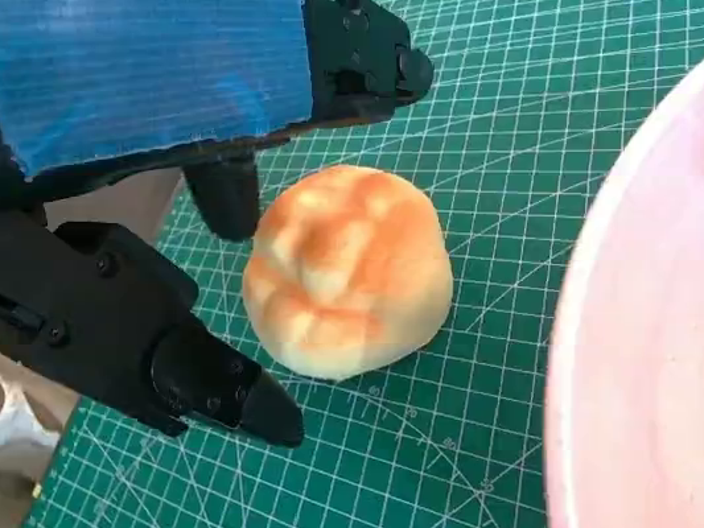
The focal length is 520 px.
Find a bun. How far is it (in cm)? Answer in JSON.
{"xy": [346, 271], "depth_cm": 16.5}
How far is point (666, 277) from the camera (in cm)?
9.7
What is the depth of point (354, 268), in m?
0.17
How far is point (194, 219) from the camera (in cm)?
27.3
